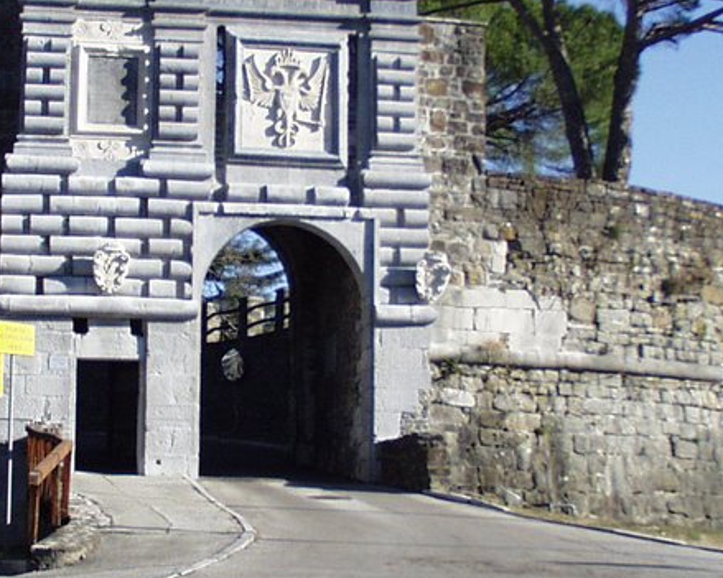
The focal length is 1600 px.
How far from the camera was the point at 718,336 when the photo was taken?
26.8 meters

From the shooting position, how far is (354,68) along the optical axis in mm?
24086

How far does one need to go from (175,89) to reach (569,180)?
6.57m

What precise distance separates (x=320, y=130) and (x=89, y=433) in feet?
34.4

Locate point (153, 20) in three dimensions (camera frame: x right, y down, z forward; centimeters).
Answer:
(-305, -396, 2329)

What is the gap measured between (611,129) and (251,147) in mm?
8643

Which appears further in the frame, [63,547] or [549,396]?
[549,396]

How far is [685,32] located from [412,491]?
11471 mm

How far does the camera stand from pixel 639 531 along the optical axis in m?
18.1

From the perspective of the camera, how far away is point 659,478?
25766 millimetres

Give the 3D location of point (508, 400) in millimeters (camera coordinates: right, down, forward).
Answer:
(2211, 1699, 24580)

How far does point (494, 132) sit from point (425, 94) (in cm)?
1096

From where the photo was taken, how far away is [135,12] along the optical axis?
76.6 ft

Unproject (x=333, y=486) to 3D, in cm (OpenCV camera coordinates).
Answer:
(-40, 274, 2226)

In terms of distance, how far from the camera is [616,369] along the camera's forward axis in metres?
25.6

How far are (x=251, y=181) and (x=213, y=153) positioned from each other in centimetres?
69

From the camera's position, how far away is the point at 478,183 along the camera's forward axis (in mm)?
24913

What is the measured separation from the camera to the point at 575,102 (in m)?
29.9

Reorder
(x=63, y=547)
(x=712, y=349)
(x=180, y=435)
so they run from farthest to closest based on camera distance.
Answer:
(x=712, y=349) > (x=180, y=435) > (x=63, y=547)

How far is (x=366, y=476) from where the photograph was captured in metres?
23.4

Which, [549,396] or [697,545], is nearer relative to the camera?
[697,545]

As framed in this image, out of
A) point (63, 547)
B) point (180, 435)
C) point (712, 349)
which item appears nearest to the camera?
point (63, 547)

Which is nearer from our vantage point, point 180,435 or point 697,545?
point 697,545
